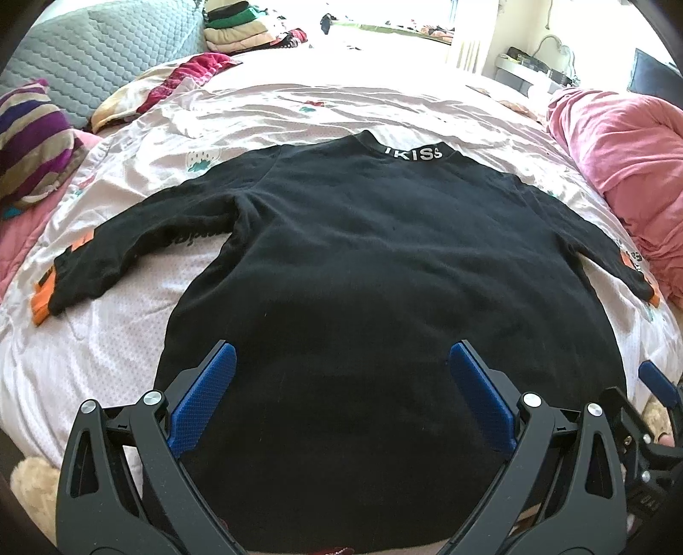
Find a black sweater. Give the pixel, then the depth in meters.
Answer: (363, 265), 0.209 m
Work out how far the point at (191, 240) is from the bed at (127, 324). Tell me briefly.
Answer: Going straight from the point at (191, 240) to the bed at (127, 324) covers 0.100 m.
